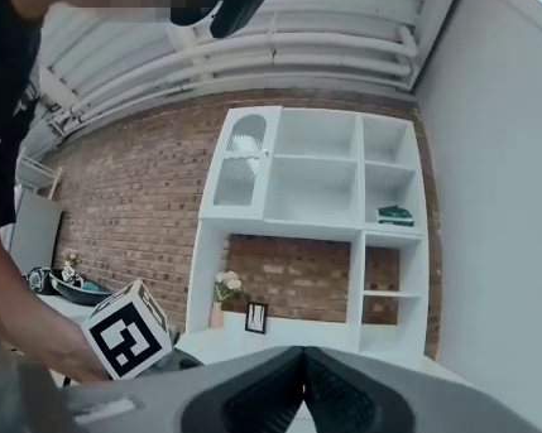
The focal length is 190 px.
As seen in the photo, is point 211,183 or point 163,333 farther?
point 211,183

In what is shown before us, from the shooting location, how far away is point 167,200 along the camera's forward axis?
138.7 centimetres

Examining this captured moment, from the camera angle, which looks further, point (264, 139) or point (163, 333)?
point (264, 139)

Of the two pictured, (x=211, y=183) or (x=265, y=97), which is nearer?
(x=211, y=183)

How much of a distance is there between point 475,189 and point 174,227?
182.1 centimetres

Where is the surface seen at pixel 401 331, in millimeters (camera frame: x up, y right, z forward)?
(-547, 624, 678)

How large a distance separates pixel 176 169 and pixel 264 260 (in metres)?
1.011

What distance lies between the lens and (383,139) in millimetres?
1027

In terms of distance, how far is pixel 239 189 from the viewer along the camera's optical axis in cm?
89.3

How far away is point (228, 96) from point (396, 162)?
1510 mm

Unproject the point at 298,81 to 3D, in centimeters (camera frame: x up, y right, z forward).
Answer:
(118.8, 20.0, 152.9)

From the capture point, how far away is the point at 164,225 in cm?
132.1

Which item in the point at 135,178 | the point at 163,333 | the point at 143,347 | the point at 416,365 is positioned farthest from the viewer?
the point at 135,178

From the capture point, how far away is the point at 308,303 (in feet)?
3.144

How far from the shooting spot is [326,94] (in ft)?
4.835

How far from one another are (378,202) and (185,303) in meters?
1.336

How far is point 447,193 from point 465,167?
0.217m

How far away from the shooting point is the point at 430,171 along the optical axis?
108.8cm

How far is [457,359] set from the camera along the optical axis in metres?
0.506

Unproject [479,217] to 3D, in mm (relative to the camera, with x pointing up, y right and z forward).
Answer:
(44, 996, 604)

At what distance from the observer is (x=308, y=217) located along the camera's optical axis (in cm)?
103.7

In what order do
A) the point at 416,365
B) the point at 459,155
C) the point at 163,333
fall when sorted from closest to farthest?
1. the point at 163,333
2. the point at 416,365
3. the point at 459,155

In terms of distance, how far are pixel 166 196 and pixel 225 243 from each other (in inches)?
25.36
